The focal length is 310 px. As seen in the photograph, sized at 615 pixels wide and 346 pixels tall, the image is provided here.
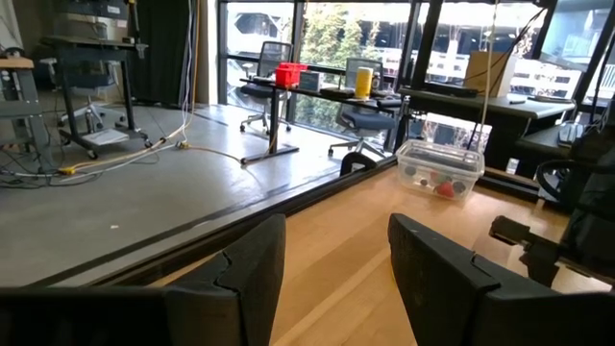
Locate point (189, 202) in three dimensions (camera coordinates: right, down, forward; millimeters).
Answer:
(-861, 184, 2215)

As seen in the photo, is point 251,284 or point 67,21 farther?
point 67,21

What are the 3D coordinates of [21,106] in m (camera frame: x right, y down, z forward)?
(-2.070, -0.504, 2.206)

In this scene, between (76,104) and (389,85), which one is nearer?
(389,85)

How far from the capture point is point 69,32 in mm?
2898

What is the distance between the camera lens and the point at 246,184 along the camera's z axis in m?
2.618

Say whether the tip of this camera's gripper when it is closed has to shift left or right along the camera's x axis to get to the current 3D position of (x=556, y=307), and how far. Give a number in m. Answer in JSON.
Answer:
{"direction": "right", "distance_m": 0.023}

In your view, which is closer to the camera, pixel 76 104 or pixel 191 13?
pixel 76 104

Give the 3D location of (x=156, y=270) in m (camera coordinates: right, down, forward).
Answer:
(-0.164, 0.100, 0.329)

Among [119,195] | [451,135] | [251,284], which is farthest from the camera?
[119,195]

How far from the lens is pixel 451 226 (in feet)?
1.700

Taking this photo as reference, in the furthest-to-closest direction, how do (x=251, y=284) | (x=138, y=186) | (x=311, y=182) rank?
1. (x=311, y=182)
2. (x=138, y=186)
3. (x=251, y=284)

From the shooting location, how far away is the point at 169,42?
4315 mm

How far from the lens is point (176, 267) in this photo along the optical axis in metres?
0.347

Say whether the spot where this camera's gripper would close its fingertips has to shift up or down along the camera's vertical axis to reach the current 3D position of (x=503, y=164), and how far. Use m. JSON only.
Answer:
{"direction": "up", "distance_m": 0.055}

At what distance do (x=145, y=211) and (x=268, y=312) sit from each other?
2235 mm

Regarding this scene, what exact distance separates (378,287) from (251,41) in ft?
15.311

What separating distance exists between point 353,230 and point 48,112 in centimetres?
404.7

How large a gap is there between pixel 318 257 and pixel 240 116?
4492mm

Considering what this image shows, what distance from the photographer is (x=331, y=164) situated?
10.713 ft

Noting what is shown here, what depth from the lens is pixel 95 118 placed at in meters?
3.262

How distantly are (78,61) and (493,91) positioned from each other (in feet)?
10.457

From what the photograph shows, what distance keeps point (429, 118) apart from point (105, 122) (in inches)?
141.57

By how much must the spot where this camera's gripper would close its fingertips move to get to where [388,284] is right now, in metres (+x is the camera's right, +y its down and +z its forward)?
(0.083, 0.110, 0.260)

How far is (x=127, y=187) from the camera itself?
230.1cm

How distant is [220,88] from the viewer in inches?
195.07

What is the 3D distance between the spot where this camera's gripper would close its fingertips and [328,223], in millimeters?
380
